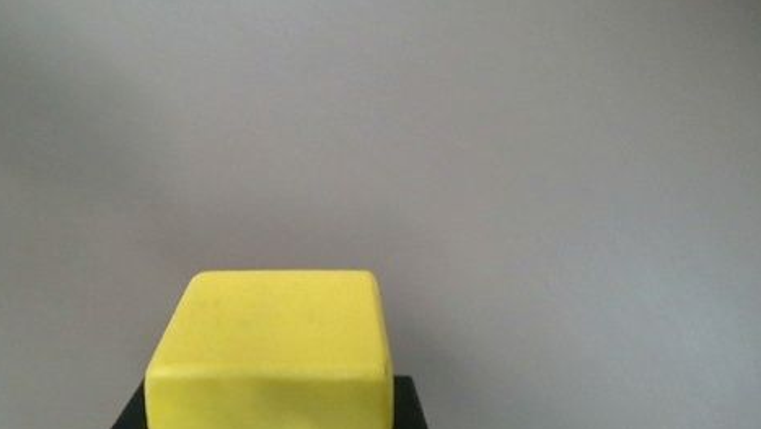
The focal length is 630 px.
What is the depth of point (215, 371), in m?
0.125
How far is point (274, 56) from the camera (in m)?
0.314
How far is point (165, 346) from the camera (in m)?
0.135
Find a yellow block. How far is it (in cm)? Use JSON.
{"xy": [268, 372], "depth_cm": 12.4}
